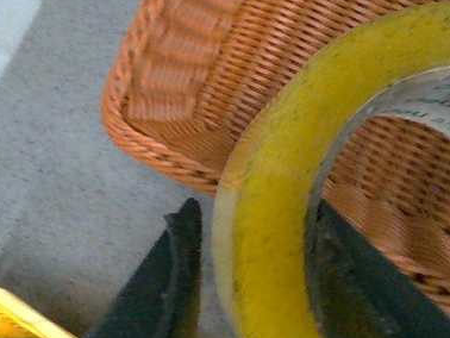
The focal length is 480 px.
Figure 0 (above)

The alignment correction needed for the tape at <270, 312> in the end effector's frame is 0.2 centimetres right and 0.7 centimetres down.
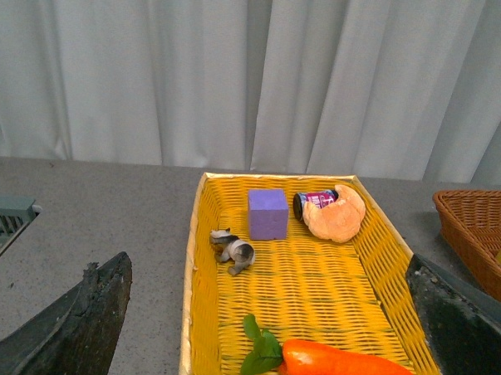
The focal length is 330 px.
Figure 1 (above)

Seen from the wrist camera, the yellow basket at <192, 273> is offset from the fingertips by 5.7 centimetres left.
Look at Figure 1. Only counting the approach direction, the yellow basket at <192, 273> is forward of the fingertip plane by 20.5 centimetres.
